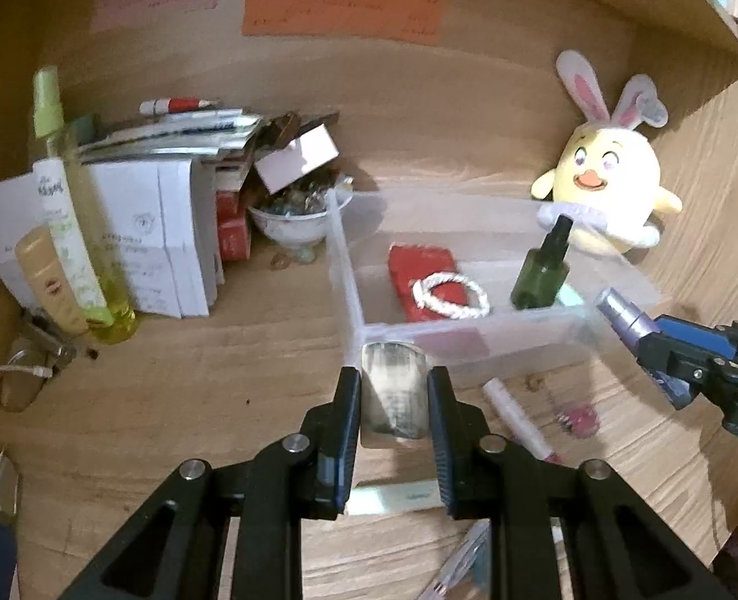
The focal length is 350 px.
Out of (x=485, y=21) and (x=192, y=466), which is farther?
(x=485, y=21)

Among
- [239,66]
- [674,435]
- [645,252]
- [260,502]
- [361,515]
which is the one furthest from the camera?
[645,252]

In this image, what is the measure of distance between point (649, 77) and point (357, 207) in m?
0.471

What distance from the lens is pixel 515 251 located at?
0.363m

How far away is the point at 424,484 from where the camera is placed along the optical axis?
0.164m

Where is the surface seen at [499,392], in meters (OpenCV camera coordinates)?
(0.089, 0.065, 0.222)

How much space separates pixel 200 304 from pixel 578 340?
0.974ft

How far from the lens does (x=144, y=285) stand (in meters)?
0.240

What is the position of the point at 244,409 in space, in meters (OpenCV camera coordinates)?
(-0.083, 0.072, 0.211)

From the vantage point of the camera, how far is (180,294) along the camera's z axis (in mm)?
248

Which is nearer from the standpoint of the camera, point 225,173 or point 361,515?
point 361,515

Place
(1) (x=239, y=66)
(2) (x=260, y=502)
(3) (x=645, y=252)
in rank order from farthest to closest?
(3) (x=645, y=252)
(1) (x=239, y=66)
(2) (x=260, y=502)

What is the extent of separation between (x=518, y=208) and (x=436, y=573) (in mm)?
323

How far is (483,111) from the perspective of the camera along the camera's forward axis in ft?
1.201

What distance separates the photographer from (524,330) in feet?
0.649

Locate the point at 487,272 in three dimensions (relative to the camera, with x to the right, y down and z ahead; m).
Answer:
(0.124, -0.029, 0.346)

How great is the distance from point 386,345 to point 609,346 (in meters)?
0.246

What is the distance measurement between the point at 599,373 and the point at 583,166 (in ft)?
0.851

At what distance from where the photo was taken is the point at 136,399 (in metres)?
0.201

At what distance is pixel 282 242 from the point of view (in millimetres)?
328

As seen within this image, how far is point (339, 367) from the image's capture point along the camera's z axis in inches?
9.61

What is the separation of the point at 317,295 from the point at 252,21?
28.5 centimetres

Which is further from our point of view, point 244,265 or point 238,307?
point 244,265
